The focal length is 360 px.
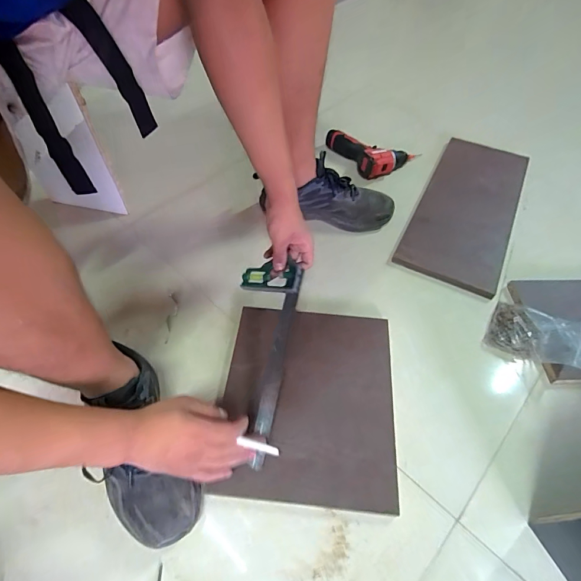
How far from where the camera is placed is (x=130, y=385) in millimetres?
468

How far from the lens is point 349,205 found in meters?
0.768

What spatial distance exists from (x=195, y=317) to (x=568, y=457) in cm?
62.9

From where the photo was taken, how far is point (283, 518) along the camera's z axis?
49.2 centimetres

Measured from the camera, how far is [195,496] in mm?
467

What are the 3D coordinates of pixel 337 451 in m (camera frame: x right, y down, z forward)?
(0.070, 0.241, 0.543)

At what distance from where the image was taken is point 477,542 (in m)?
0.473

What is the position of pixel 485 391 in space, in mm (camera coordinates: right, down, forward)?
(322, 166, 602)

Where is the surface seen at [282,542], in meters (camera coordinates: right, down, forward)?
(-0.010, 0.329, 0.475)

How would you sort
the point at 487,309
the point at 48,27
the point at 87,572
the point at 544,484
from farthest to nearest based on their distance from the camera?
the point at 487,309 → the point at 544,484 → the point at 87,572 → the point at 48,27

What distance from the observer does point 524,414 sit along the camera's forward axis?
581mm

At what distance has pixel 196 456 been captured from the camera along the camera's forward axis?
0.422 m

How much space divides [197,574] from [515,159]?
1063 mm

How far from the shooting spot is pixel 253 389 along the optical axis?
57.5 cm

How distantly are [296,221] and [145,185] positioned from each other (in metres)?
0.475

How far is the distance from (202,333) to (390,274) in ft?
1.254

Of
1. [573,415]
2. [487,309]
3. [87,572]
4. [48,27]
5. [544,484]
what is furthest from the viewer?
[487,309]

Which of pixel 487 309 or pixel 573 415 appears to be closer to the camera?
pixel 573 415

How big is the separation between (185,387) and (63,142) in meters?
0.388

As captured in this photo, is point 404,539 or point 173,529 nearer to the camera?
point 173,529

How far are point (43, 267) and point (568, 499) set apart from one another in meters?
0.683

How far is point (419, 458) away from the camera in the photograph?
0.531 meters

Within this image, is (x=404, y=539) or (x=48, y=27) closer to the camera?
(x=48, y=27)
